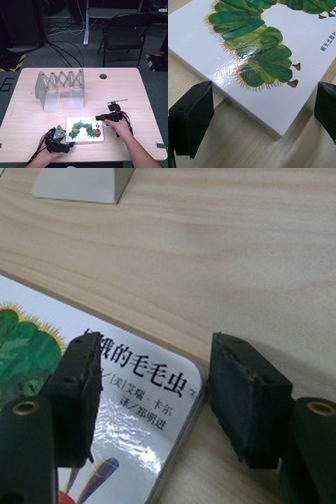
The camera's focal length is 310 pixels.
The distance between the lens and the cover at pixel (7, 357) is 151 millimeters.
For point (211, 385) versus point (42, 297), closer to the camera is point (211, 385).
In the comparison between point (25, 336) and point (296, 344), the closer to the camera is point (296, 344).
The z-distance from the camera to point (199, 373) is 115 millimeters.
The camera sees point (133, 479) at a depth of 113 millimeters.
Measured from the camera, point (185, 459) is 113 millimeters away.
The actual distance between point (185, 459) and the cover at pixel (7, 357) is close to 104 millimeters.
